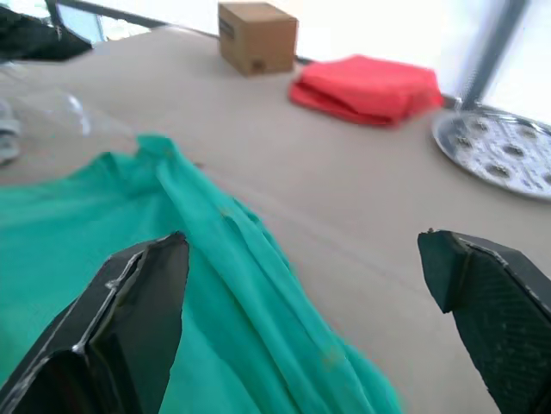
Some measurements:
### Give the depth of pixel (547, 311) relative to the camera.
Around 5.8 cm.

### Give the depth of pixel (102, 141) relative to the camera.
Around 42.0 cm.

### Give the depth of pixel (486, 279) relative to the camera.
Around 7.2 cm.

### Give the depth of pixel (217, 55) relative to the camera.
Around 69.0 cm.

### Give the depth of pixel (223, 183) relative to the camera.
Around 36.9 cm.

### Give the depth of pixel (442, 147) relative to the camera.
Around 45.2 cm.

